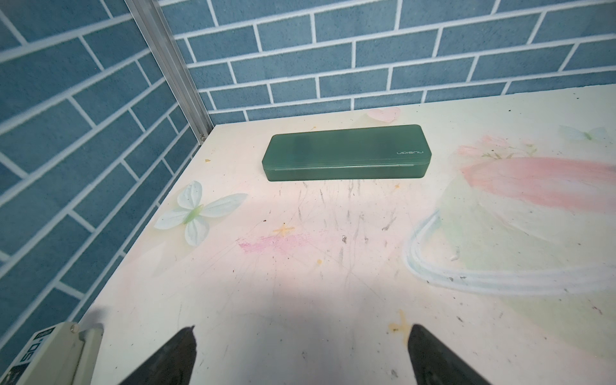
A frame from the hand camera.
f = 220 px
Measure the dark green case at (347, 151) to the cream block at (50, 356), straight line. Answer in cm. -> roughly 30.9 cm
